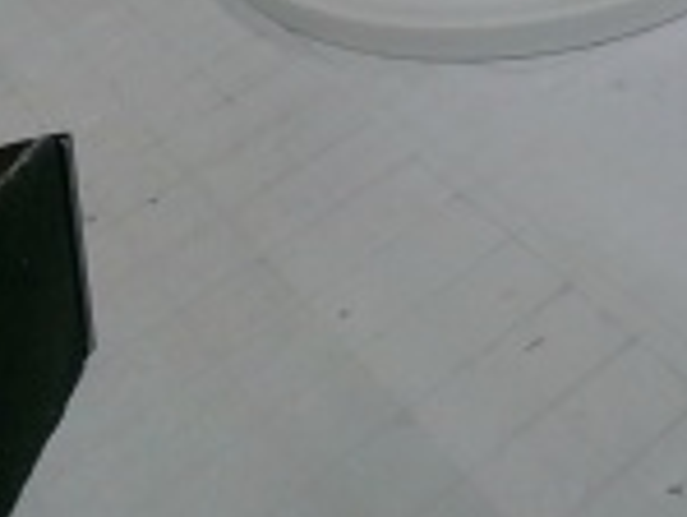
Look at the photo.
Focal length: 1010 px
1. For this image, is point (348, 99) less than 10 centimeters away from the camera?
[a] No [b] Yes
a
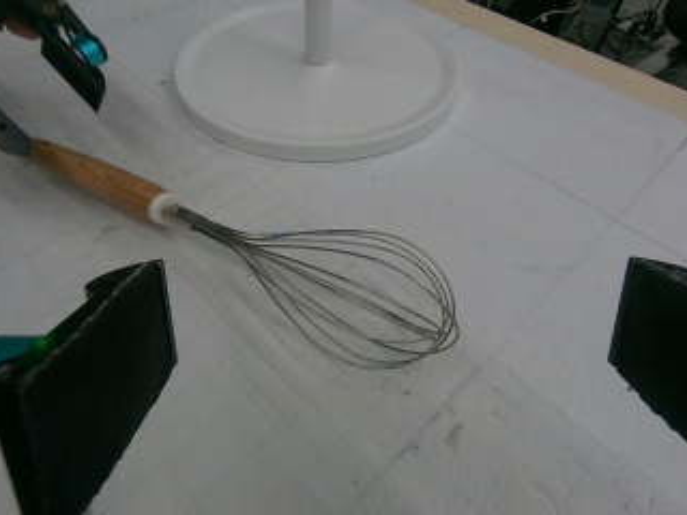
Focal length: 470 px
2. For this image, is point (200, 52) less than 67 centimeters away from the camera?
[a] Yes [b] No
a
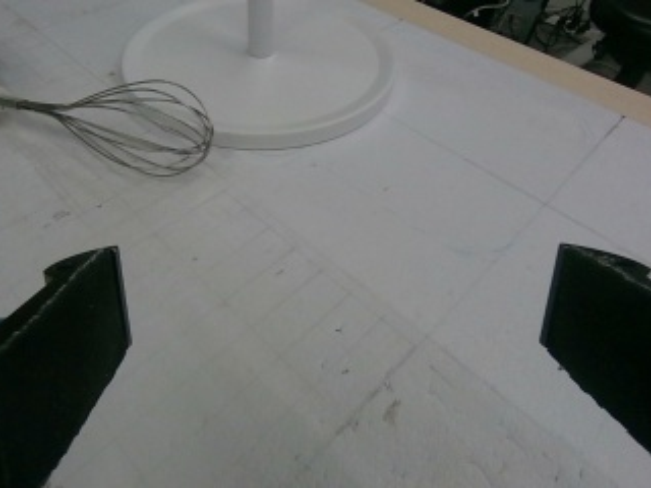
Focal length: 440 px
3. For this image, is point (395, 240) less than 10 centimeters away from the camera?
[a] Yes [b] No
b
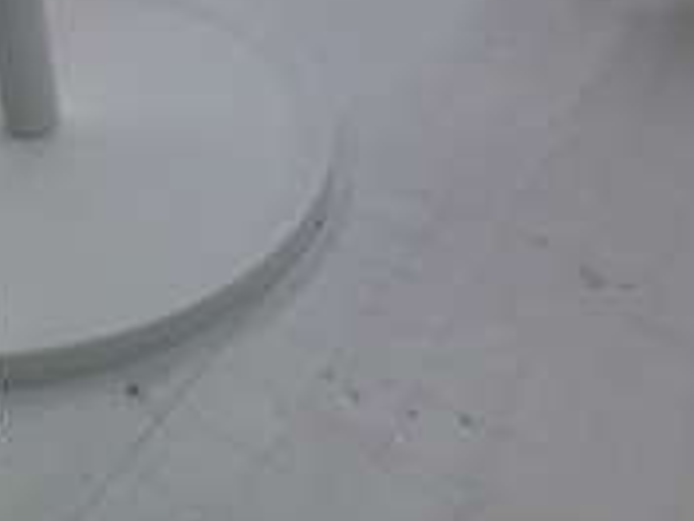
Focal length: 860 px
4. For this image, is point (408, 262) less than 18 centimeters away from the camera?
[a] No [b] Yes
a
